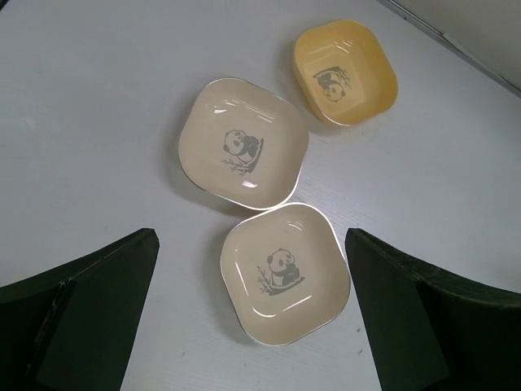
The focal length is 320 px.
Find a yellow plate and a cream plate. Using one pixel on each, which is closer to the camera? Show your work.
Yellow plate: pixel (346, 77), depth ≈ 45.7 cm
Cream plate: pixel (242, 142), depth ≈ 39.4 cm
Depths: 39.4 < 45.7
Closer to the camera: cream plate
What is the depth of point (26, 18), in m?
0.344
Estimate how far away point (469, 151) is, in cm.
51.4
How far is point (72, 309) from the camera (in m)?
0.084
